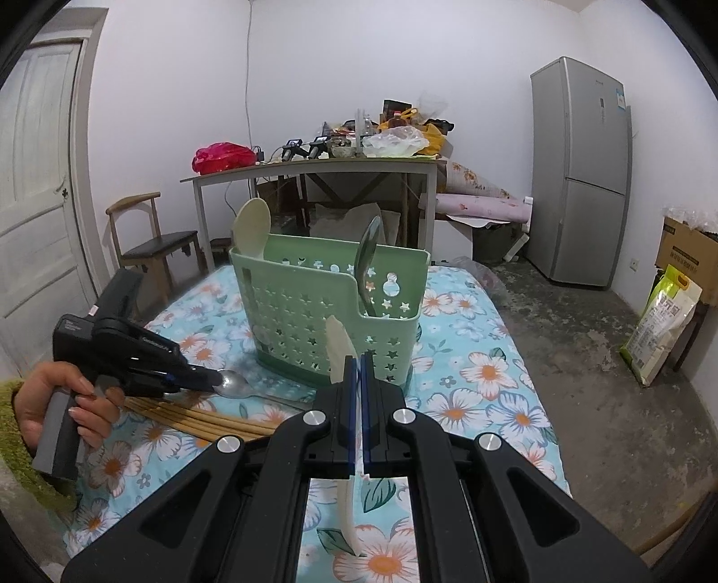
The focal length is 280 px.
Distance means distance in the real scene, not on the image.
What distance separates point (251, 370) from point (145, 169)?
67.55 inches

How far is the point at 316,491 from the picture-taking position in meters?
0.172

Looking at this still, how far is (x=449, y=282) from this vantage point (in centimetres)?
45.8

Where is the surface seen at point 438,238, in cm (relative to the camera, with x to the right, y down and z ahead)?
(54.5, -37.9, 173.2)

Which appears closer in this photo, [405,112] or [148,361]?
[148,361]

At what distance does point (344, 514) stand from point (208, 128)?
7.890ft

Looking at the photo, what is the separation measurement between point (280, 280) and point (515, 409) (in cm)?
25.5

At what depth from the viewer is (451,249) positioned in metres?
1.734

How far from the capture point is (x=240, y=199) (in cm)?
187.2

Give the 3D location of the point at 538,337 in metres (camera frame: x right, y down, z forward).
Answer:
(0.873, 0.196, 1.100)

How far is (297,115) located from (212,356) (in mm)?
2384

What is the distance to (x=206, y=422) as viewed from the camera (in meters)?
0.218

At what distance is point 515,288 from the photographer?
1541 millimetres

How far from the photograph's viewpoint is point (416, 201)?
1.784 m

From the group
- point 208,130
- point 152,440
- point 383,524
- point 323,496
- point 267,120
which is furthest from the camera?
point 267,120

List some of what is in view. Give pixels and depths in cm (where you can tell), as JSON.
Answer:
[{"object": "green caddy", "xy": [332, 308]}, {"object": "cream plastic spoon", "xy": [339, 345], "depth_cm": 14.6}, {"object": "steel spoon", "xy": [233, 384], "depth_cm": 26.1}]

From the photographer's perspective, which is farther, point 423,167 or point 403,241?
point 403,241

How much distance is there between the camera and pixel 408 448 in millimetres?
69
